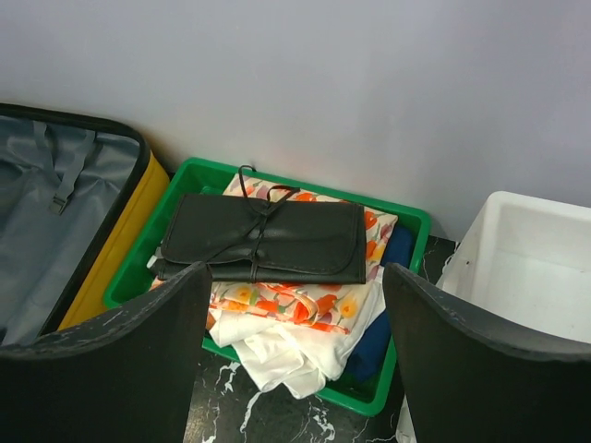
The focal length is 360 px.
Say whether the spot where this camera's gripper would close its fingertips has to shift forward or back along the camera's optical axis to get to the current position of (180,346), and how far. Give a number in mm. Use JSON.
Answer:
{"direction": "back", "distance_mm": 38}

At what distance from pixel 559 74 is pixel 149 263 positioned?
0.496 meters

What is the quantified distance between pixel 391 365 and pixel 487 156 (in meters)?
0.230

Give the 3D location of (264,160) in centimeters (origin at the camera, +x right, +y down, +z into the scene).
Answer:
(-4.7, -8.8, 48.8)

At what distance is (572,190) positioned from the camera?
0.337 m

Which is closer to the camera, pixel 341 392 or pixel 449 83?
pixel 449 83

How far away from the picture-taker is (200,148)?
523 mm

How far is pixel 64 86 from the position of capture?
0.503 metres

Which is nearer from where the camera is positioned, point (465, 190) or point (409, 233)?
point (465, 190)

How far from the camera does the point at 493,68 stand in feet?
0.859

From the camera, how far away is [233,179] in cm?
51.1

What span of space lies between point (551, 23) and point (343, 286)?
0.886 feet

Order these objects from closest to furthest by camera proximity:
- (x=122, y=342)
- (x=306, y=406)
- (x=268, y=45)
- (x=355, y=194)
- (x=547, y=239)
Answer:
(x=122, y=342) < (x=547, y=239) < (x=268, y=45) < (x=306, y=406) < (x=355, y=194)

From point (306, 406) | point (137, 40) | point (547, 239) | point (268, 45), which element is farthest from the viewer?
point (306, 406)

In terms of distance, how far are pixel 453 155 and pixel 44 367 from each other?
1.206 ft

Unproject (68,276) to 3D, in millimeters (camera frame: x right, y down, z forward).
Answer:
(-344, 76, 535)

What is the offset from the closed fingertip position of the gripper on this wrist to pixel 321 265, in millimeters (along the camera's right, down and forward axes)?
(25, 22, 230)

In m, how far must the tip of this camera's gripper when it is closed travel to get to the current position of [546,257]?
0.209

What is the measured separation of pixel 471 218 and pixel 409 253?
3.40 inches

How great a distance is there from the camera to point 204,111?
1.442 ft

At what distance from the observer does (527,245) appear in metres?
0.251

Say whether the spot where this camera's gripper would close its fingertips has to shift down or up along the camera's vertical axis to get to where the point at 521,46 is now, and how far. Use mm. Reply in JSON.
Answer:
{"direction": "up", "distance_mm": 140}

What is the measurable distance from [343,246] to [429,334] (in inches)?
11.78

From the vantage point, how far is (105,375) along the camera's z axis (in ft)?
0.228

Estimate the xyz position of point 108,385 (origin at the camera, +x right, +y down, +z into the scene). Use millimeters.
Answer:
(-37, 31, 70)

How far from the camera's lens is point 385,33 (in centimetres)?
26.9

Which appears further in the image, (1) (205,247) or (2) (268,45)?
(1) (205,247)
